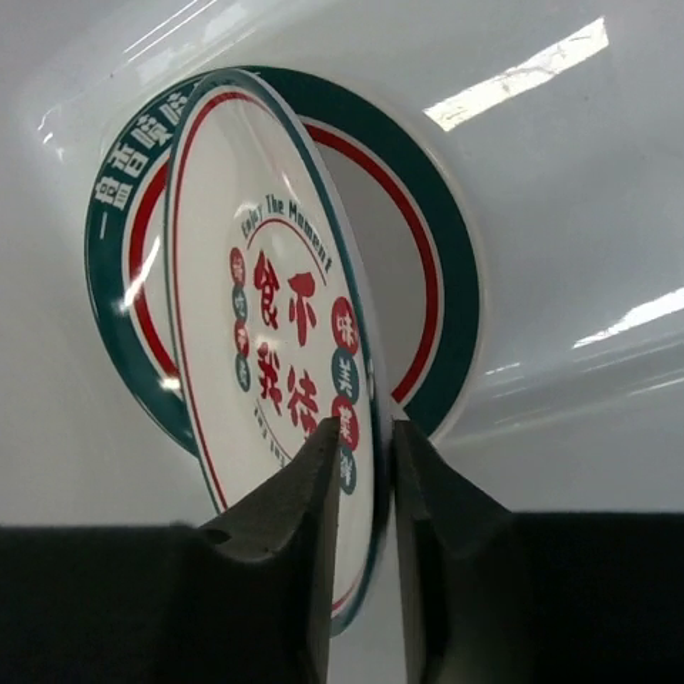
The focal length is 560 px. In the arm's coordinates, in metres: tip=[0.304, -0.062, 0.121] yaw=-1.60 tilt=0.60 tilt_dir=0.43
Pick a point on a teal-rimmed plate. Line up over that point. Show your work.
Teal-rimmed plate: pixel (436, 244)
Going straight down, the gripper lands at: (362, 434)
Error right in the picture ~ -0.002 m
Error up in the picture ~ 0.034 m
Picture right, in the arm's axes = (cos(yaw), sin(yaw)) = (cos(-1.60), sin(-1.60)) = (-0.029, -1.000)
Picture up, in the arm's axes = (-sin(yaw), cos(yaw)) = (1.000, -0.029)
Move = error right * picture right + error up * picture up = -0.002 * (-0.029, -1.000) + 0.034 * (1.000, -0.029) = (0.034, 0.001) m
New position = tip + move = (0.304, -0.062) + (0.034, 0.001) = (0.338, -0.061) m
Distance to move = sqrt(0.034**2 + 0.001**2) = 0.034 m
Lined up before the move (within 0.02 m)? 0.034 >= 0.02, so no
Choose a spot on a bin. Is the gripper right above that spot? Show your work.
Bin: pixel (649, 171)
Going straight down, the gripper lands at: (362, 434)
Error right in the picture ~ 0.082 m
Error up in the picture ~ 0.064 m
Picture right, in the arm's axes = (cos(yaw), sin(yaw)) = (cos(-1.60), sin(-1.60)) = (-0.029, -1.000)
Picture up, in the arm's axes = (-sin(yaw), cos(yaw)) = (1.000, -0.029)
Move = error right * picture right + error up * picture up = 0.082 * (-0.029, -1.000) + 0.064 * (1.000, -0.029) = (0.062, -0.084) m
New position = tip + move = (0.304, -0.062) + (0.062, -0.084) = (0.366, -0.146) m
Distance to move = sqrt(0.062**2 + (-0.084)**2) = 0.104 m
Lined up (within 0.02 m)? 0.104 >= 0.02, so no
